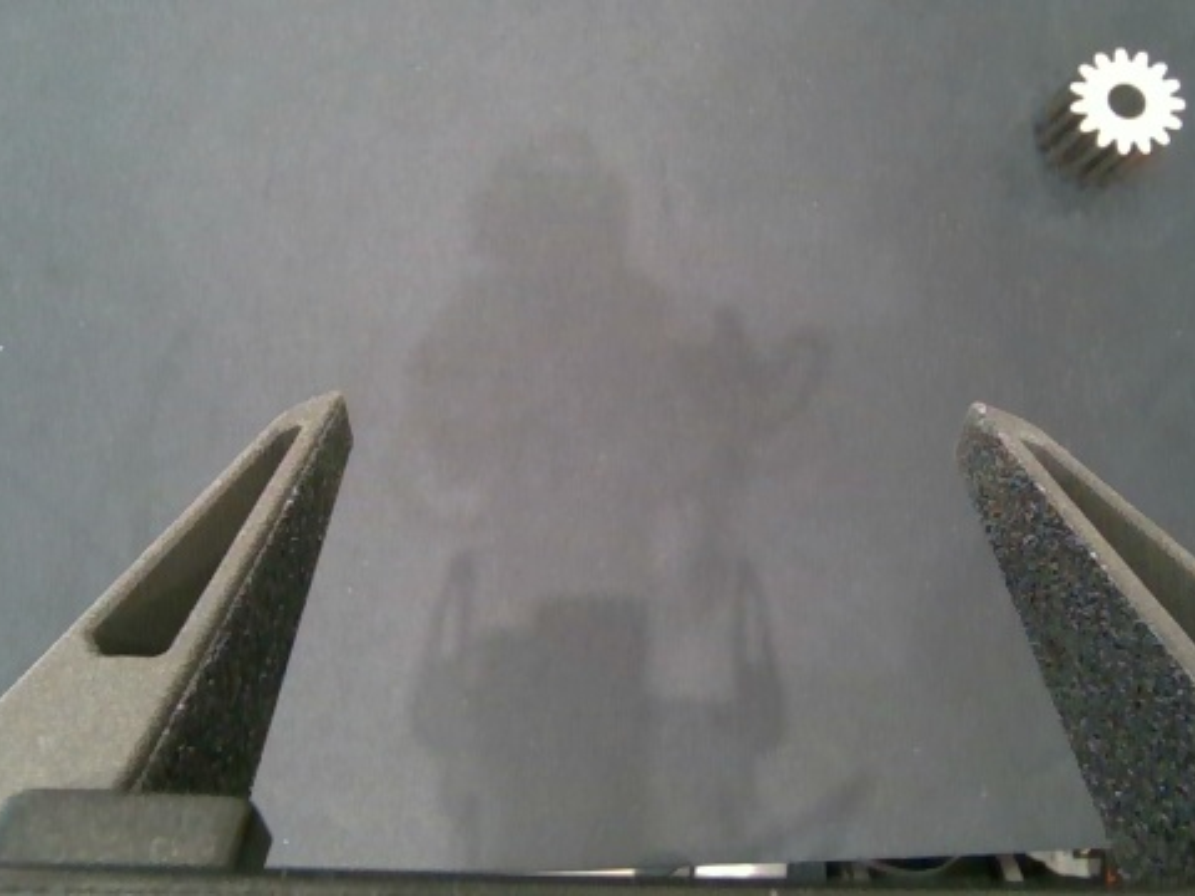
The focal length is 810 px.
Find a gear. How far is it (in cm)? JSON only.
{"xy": [1116, 110], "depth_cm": 30.5}
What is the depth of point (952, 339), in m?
0.312
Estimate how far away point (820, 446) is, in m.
0.305
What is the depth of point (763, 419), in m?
0.306
